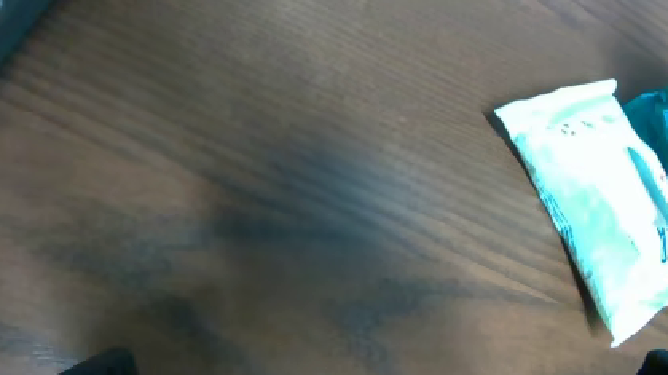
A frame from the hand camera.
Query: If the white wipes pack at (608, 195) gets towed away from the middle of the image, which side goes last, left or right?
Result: left
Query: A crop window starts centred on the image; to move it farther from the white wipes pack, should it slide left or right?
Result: left
